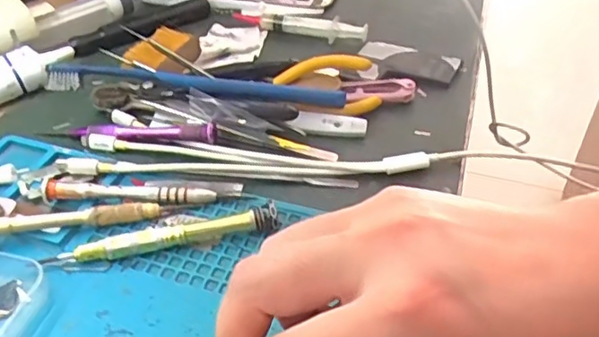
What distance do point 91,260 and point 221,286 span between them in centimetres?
6.9

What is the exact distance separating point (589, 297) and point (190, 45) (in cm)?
35.5

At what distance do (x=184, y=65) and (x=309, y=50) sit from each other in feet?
0.40

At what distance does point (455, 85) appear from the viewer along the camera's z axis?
43.0 cm

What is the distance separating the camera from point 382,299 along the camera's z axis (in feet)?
0.57

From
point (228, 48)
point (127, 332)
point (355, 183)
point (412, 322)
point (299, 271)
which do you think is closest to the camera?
point (412, 322)

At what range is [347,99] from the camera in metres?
0.41

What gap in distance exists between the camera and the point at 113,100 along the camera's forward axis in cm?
39.5

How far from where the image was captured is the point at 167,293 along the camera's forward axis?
0.29 meters

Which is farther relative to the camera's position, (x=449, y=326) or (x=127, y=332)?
(x=127, y=332)

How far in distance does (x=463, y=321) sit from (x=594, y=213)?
82 millimetres

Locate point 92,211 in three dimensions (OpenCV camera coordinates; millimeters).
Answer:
(-110, 23, 316)

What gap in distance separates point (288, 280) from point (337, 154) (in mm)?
187

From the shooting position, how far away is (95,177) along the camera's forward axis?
0.35 m

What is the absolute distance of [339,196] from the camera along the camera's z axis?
1.140ft

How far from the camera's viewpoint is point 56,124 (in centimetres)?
39.8

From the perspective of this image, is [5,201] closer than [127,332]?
No

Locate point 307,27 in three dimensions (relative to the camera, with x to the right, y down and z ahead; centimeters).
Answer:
(0.6, -11.6, 48.7)

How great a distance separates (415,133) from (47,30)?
280 millimetres

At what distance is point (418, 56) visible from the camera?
17.79 inches

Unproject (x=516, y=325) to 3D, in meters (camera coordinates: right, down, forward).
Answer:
(0.065, 0.047, 0.178)

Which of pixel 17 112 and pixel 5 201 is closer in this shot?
pixel 5 201

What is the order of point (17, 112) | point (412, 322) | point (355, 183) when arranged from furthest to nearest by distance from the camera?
point (17, 112)
point (355, 183)
point (412, 322)
